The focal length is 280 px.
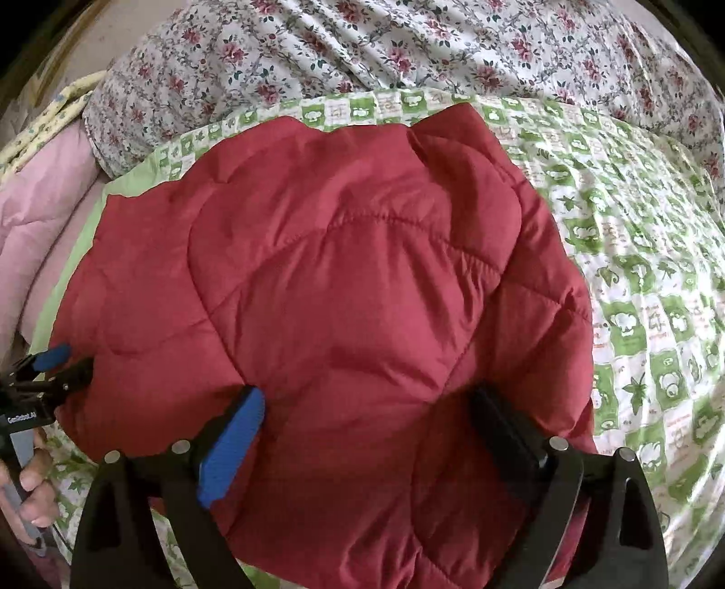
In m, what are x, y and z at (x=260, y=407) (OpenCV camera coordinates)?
(-0.041, 0.037, 0.096)

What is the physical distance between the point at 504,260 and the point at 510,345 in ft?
0.12

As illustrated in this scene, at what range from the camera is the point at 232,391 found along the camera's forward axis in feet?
0.33

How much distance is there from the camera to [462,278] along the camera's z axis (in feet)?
0.33

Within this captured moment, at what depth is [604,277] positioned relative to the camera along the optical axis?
6.39 inches

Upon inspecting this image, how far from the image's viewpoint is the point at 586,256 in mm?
178

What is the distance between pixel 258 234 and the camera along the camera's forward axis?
118 millimetres

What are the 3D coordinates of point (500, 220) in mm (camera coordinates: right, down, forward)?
(60, -40, 111)

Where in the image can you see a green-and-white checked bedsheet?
[635,253]

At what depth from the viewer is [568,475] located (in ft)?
0.16

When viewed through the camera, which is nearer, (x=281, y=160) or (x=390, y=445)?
(x=390, y=445)

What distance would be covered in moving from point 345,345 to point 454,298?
43 mm

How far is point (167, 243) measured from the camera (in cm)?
13.0

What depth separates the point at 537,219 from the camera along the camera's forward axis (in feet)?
0.37

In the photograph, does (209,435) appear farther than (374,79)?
No

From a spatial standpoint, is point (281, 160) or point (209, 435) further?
point (281, 160)

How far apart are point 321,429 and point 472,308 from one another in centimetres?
6.9

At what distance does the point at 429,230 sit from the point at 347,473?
10.0cm
